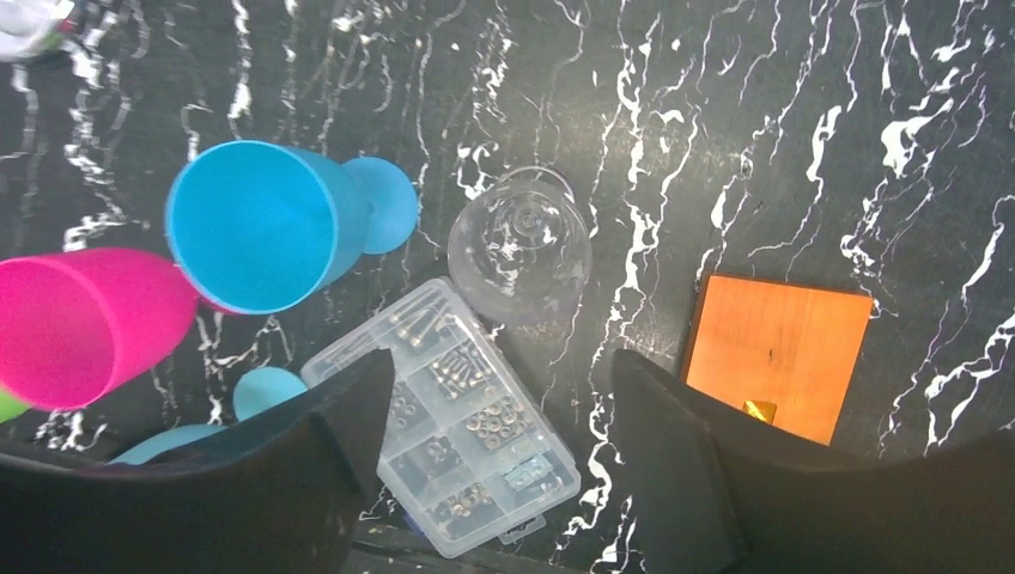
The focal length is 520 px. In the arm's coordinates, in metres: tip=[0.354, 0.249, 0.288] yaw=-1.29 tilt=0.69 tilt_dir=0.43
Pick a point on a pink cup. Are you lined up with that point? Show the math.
Pink cup: pixel (83, 310)
Going straight down, the gripper lands at: (541, 256)
Offset right in the image ≈ -0.281 m
Offset up in the image ≈ -0.023 m
Image right, in the arm's axes = (cos(yaw), sin(yaw)) = (cos(-1.29), sin(-1.29)) = (0.277, -0.961)
Image up, in the arm's axes = (-sin(yaw), cos(yaw)) = (0.961, 0.277)
Move = offset right × image right + offset up × image up = -0.281 × (0.277, -0.961) + (-0.023) × (0.961, 0.277) = (-0.100, 0.264) m
Goal = tip + move = (0.354, 0.249) + (-0.100, 0.264) = (0.254, 0.513) m
Length of the move = √((-0.100)² + 0.264²) = 0.282 m
Lined up (within 0.02 m)? 0.282 ≥ 0.02, so no
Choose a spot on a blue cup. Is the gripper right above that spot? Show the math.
Blue cup: pixel (280, 214)
Going straight down, the gripper lands at: (541, 256)
Offset right in the image ≈ -0.157 m
Offset up in the image ≈ 0.035 m
Image right, in the arm's axes = (cos(yaw), sin(yaw)) = (cos(-1.29), sin(-1.29)) = (0.277, -0.961)
Image up, in the arm's axes = (-sin(yaw), cos(yaw)) = (0.961, 0.277)
Move = offset right × image right + offset up × image up = -0.157 × (0.277, -0.961) + 0.035 × (0.961, 0.277) = (-0.010, 0.161) m
Goal = tip + move = (0.354, 0.249) + (-0.010, 0.161) = (0.344, 0.410) m
Length of the move = √((-0.010)² + 0.161²) = 0.161 m
Lined up (within 0.02 m)? 0.161 ≥ 0.02, so no
